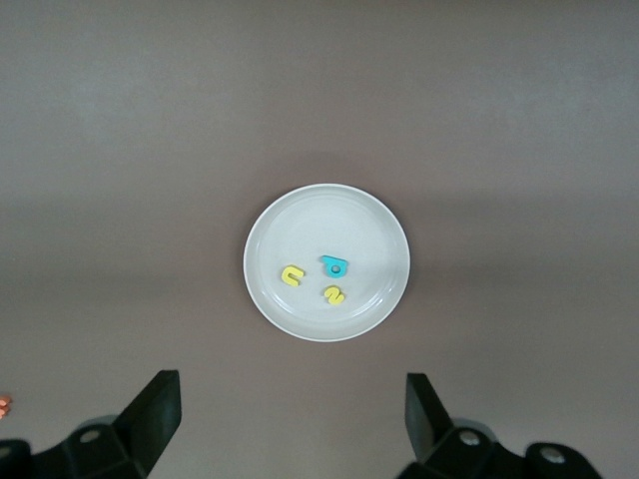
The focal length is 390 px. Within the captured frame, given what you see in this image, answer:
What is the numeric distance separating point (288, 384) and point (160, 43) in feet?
1.462

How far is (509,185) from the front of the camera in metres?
0.462

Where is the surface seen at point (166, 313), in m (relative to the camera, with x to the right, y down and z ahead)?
(-0.201, 0.094, 0.498)

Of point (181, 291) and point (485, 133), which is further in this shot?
point (181, 291)

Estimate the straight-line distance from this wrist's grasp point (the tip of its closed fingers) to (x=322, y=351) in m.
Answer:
0.362

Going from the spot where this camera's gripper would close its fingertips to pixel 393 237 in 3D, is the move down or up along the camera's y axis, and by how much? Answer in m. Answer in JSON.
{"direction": "up", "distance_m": 0.065}

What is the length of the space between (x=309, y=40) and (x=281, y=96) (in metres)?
0.066

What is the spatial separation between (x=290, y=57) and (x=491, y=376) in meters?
0.482

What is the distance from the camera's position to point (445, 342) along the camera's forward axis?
0.513 meters

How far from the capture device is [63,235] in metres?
0.469

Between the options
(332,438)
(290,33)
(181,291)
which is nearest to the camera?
(290,33)

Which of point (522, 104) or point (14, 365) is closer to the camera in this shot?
point (522, 104)

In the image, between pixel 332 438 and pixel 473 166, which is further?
pixel 332 438

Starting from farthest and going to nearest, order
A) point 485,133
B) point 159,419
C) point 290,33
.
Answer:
point 485,133 > point 290,33 > point 159,419

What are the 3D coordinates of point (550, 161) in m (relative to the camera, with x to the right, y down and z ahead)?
(0.272, -0.095, 0.456)

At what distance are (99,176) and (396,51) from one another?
0.371 metres

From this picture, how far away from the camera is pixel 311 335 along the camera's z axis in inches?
19.19

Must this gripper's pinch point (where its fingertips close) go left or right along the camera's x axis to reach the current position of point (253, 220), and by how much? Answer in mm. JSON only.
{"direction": "left", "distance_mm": 73}

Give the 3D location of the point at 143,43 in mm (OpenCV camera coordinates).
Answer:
(-195, -216, 417)

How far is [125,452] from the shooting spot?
10.6 centimetres

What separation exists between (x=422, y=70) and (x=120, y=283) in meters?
0.446

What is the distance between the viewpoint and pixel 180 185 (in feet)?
1.498

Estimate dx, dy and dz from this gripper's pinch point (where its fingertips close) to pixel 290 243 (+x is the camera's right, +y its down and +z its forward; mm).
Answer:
(-28, -56, 309)

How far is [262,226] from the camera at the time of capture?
0.453 meters

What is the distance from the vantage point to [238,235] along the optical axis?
0.473 metres

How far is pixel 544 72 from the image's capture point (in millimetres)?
431

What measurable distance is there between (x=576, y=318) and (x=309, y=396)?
37.2cm
